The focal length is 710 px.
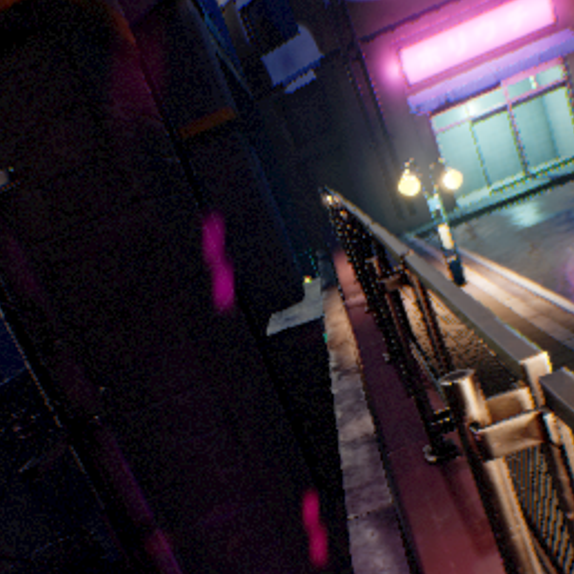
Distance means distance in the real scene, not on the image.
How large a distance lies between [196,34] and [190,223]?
41.5 feet

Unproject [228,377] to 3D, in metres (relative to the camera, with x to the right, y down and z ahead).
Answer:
(-0.55, 0.86, 6.50)

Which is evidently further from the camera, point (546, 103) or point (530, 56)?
point (546, 103)

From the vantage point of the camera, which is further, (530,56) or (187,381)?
(530,56)

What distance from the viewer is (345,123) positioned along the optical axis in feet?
77.9

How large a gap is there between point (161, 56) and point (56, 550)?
1594cm

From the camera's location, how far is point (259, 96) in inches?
1021

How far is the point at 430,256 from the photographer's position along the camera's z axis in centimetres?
1755

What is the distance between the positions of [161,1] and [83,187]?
13.7 metres

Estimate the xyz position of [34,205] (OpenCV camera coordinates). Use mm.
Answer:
(-2053, -607, 5942)

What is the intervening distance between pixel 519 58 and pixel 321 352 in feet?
35.5

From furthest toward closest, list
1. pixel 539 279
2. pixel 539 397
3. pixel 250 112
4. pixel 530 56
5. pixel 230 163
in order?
pixel 250 112 > pixel 530 56 > pixel 230 163 > pixel 539 279 > pixel 539 397

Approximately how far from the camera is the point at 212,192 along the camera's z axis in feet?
64.1

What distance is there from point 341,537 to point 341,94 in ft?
44.3

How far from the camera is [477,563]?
3130mm

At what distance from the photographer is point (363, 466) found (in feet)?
21.6

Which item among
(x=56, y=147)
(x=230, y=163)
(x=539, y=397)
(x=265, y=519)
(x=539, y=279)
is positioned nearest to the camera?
(x=539, y=397)

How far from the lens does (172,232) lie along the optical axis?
6606 mm

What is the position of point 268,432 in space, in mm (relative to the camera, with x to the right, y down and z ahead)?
(-202, 1555, 7289)

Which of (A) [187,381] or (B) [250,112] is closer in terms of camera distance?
(A) [187,381]

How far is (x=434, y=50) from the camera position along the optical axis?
2330 cm

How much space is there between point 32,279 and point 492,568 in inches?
122

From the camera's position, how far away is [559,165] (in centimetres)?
2404
